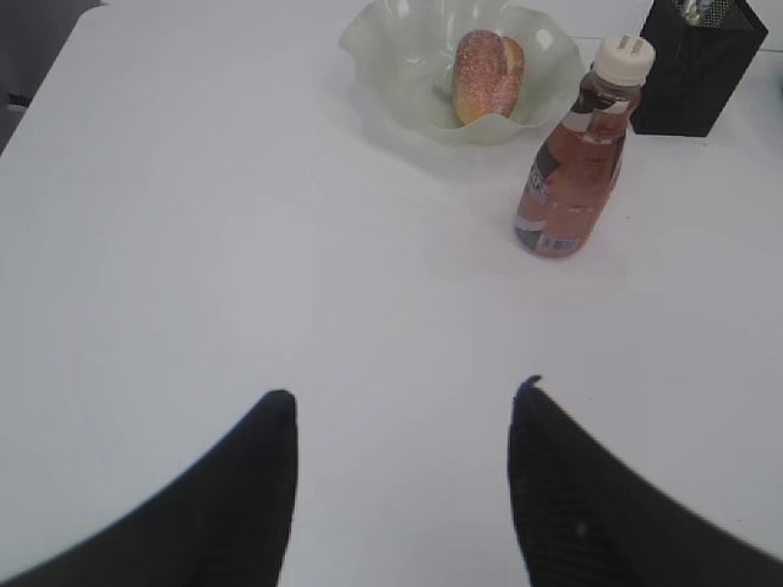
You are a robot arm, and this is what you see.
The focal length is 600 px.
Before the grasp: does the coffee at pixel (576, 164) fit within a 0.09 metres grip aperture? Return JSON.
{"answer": true}

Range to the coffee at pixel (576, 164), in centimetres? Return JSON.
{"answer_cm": 39.2}

